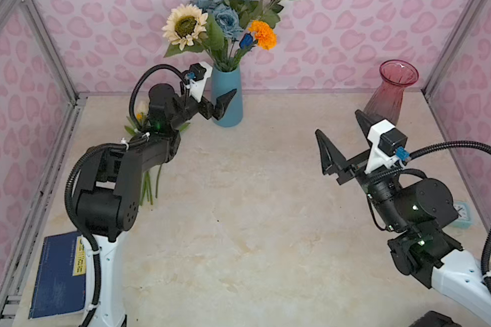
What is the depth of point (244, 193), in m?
0.999
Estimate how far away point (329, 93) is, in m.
1.234
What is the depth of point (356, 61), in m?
1.167
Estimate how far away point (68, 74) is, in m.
1.191
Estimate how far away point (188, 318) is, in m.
0.806
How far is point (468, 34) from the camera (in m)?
1.065
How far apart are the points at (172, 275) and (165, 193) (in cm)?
21.3
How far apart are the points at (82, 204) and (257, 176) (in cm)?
54.7
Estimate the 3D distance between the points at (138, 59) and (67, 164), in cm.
37.2
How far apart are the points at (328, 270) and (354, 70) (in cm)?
64.9
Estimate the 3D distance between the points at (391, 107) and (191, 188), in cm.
59.6
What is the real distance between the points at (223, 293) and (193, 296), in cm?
6.6
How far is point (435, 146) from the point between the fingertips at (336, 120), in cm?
18.2
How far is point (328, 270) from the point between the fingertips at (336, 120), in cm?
40.1
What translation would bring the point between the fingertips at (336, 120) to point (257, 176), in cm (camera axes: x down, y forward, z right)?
15.1, 36.1, -11.7
